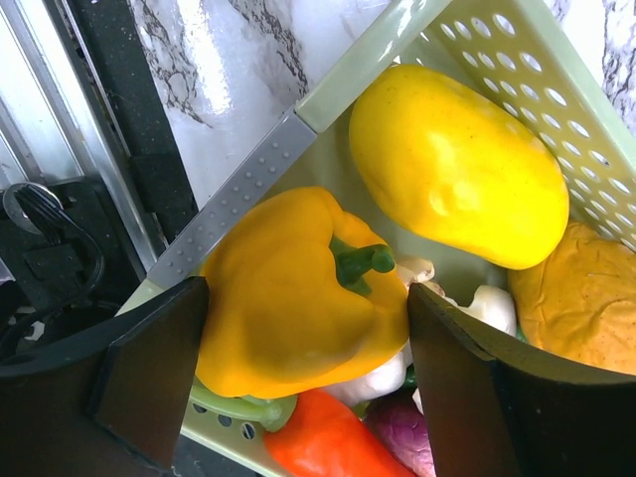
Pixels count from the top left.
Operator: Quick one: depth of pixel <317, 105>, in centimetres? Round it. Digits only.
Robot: 11
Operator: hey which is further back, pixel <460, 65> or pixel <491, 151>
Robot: pixel <460, 65>
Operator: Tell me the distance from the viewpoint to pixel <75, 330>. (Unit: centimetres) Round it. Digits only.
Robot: 20
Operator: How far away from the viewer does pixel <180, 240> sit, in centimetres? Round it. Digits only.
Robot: 13
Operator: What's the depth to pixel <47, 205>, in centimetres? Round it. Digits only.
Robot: 21
